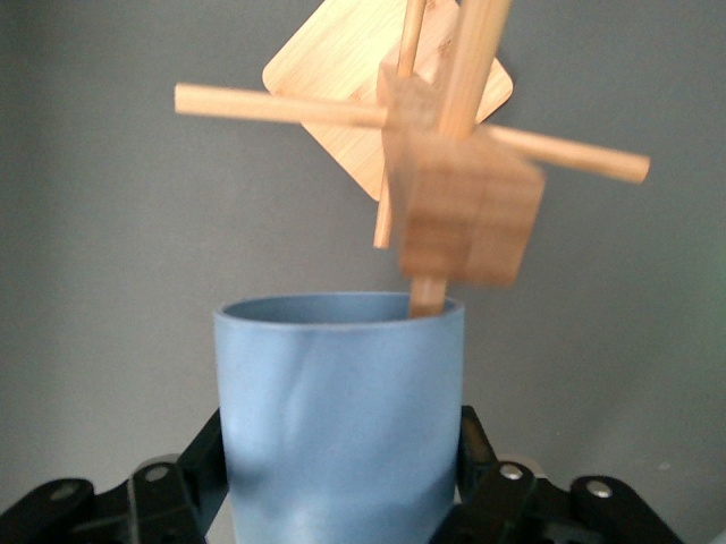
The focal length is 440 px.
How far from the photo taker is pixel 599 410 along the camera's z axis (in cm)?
57.1

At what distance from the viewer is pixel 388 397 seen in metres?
0.10

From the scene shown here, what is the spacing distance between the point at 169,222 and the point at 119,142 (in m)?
0.09

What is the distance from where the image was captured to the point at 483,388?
55.6 cm

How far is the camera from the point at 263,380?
104 mm

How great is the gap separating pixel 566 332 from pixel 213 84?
0.46 metres

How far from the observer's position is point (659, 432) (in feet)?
1.92

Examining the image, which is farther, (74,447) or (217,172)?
(74,447)

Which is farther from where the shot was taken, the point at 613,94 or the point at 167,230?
the point at 167,230

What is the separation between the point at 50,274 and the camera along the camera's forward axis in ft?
1.60

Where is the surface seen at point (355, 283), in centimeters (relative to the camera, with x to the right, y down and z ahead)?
(-1.2, 1.1, 48.6)

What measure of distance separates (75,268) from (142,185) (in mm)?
136

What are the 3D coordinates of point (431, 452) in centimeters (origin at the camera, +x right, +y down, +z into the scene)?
(1.7, 4.6, 11.3)

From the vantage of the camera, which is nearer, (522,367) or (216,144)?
(216,144)

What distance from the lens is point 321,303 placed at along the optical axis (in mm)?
179

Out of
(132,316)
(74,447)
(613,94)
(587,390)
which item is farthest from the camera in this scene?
(74,447)

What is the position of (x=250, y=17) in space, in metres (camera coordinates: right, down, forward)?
(-0.097, -0.215, 0.365)

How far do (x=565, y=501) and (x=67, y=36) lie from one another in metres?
0.48

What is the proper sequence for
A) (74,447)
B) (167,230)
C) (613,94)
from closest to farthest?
(613,94)
(167,230)
(74,447)

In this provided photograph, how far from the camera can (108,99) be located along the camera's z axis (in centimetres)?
39.8

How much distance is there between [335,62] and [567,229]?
281mm

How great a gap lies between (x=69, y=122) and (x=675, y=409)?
0.77 meters

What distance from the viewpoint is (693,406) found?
56.3 cm
